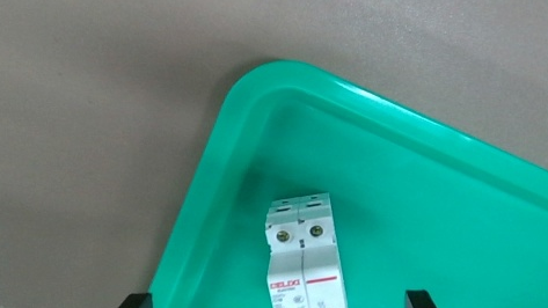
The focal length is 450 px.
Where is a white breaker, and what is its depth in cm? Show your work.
Pixel: (304, 275)
Edges: (268, 283), (341, 271)
Size in pixels = √((341 - 268)² + (283 - 271)²) = 74 px
Real size ≈ 3.6 cm
Distance = focal length · real size / size in pixels = 450 · 3.6 / 74 = 21.9 cm
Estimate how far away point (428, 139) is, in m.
0.241
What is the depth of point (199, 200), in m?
0.257
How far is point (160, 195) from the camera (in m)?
0.276
